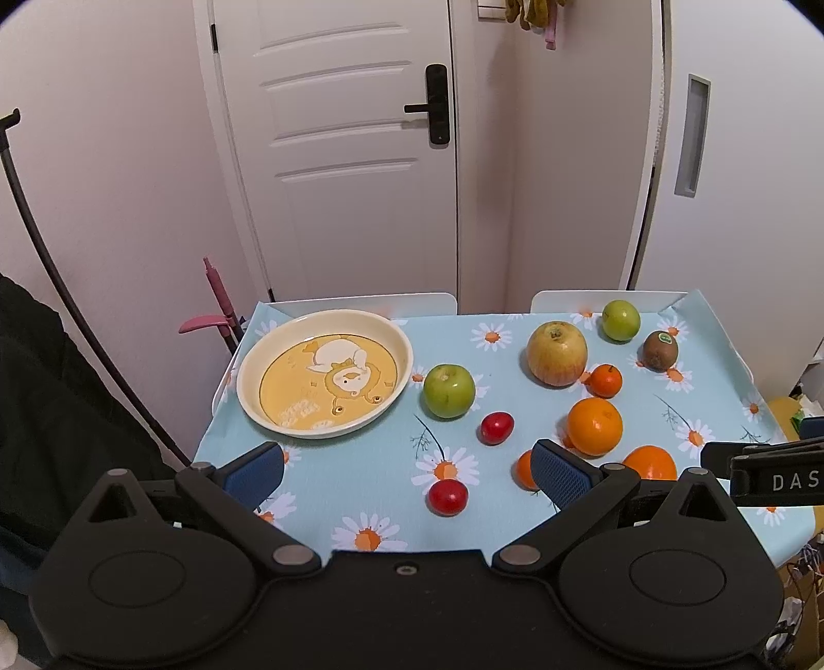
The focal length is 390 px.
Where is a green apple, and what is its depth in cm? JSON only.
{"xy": [448, 390], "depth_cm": 36.9}
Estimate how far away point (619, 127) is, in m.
0.463
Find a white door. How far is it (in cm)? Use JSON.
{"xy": [340, 154], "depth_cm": 115.6}
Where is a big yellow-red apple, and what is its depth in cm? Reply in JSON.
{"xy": [556, 353], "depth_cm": 38.9}
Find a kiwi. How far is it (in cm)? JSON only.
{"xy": [660, 350], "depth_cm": 40.5}
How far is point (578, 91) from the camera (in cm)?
56.9
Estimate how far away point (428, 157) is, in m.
1.160
